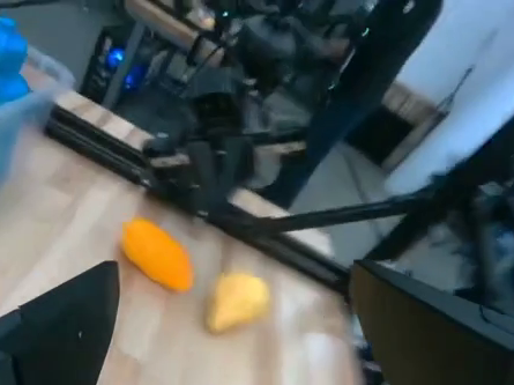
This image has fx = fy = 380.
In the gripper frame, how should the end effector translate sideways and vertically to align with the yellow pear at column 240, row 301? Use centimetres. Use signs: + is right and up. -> [3.1, -21.5]
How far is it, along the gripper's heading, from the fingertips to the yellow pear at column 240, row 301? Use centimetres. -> 31.5
